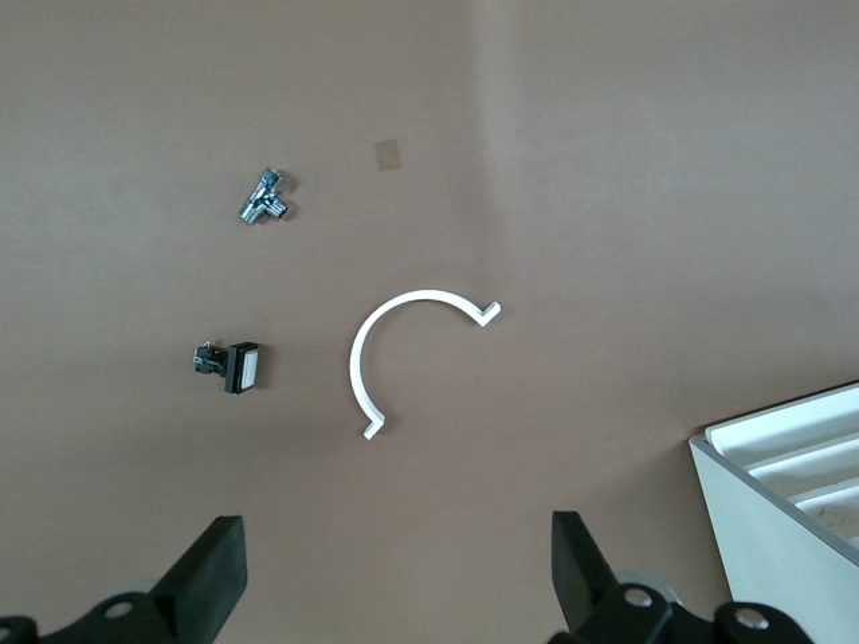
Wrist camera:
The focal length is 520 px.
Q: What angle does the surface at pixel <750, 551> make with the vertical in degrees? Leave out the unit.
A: 1
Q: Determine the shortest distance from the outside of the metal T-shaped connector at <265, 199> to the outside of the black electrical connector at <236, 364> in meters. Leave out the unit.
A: 0.12
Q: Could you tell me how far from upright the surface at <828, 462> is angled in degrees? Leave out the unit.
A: 15
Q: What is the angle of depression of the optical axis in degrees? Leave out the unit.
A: 82
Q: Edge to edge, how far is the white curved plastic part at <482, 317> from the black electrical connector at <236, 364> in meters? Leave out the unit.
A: 0.10
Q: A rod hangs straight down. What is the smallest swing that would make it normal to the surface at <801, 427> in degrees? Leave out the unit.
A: 10
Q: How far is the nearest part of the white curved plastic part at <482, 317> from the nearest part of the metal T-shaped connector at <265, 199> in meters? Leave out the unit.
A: 0.14
